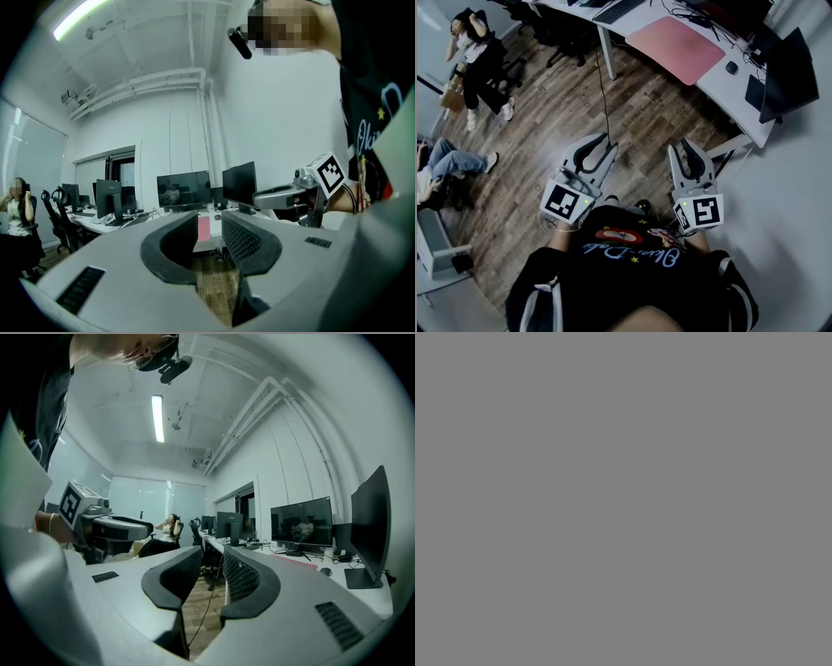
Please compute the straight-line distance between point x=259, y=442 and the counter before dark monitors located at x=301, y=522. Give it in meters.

around 1.51 meters

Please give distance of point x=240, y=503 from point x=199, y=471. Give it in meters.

around 2.17 meters

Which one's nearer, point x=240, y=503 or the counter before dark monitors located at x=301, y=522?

the counter before dark monitors located at x=301, y=522

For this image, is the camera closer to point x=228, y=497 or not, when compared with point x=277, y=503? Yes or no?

no

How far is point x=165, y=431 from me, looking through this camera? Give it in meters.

around 2.57 meters

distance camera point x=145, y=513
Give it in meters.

around 2.88 meters

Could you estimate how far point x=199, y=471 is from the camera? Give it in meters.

around 3.70 meters

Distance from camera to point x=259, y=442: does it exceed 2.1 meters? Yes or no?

no

